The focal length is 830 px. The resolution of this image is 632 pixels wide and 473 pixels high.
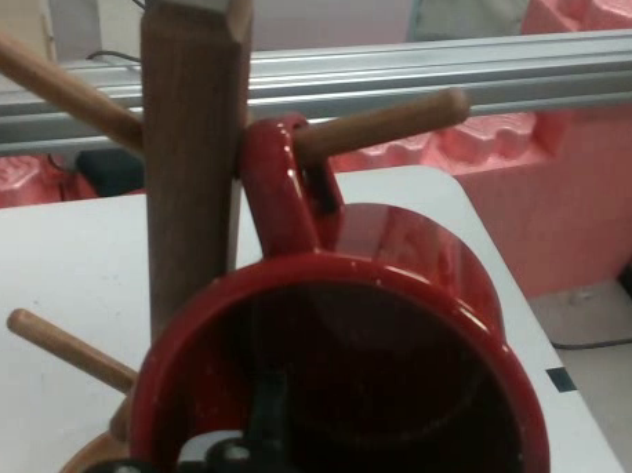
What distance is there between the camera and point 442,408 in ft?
0.866

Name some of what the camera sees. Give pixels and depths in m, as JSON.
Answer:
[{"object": "upright post", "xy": [193, 145], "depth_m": 0.205}, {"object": "peg", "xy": [385, 126], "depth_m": 0.202}]

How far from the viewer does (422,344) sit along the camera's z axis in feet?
0.848

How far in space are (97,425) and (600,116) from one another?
2.681ft

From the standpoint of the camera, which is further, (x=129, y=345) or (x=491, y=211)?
(x=491, y=211)

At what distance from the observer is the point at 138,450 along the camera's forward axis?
7.81 inches

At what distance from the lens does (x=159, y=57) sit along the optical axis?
0.189 m

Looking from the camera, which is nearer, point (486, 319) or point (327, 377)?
point (486, 319)

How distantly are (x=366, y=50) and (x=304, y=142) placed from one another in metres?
0.671

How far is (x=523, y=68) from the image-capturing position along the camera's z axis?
856mm

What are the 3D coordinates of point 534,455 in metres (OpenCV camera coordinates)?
(0.050, 0.050, 0.189)

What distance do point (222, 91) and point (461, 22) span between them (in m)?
1.882

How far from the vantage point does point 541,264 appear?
4.248 ft

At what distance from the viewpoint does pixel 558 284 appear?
1358 mm

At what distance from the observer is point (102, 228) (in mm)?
574

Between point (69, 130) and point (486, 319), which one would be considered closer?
point (486, 319)

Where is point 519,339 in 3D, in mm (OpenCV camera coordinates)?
(133, 68, 545)

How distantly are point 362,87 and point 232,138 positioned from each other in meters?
0.639
